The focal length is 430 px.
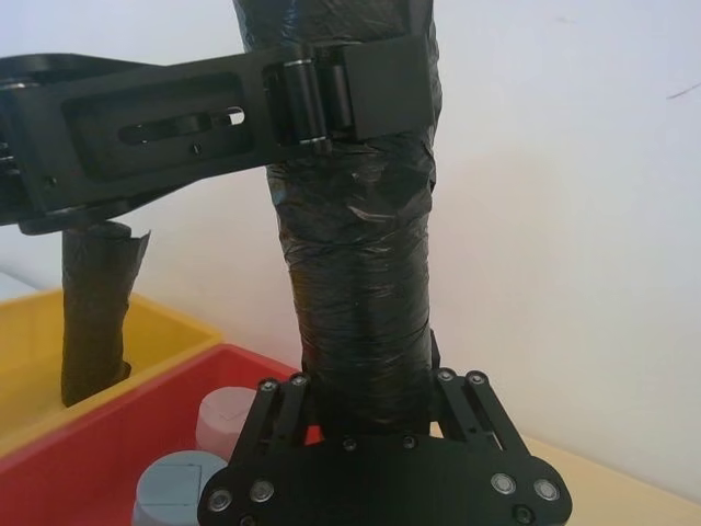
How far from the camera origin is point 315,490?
10.3cm

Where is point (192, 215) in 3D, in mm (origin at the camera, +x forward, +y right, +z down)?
(442, -165, -49)

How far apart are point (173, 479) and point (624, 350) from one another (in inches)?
12.02

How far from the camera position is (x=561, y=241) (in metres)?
0.309

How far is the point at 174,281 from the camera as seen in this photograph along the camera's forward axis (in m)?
0.466

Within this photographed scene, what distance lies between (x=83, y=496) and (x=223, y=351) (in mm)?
141

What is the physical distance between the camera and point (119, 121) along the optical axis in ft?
0.287

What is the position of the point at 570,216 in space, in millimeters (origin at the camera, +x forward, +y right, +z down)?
(303, 154, -33)

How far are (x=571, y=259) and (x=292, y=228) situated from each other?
0.261 metres

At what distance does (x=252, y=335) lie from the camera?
1.436ft

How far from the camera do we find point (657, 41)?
257 mm

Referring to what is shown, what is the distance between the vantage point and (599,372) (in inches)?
12.50

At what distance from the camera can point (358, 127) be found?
96 millimetres

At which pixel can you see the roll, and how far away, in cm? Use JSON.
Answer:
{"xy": [356, 286], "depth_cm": 11.6}

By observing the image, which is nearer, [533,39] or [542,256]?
[533,39]

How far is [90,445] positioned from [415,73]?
29.4 centimetres

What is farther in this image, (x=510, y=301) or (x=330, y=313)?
(x=510, y=301)
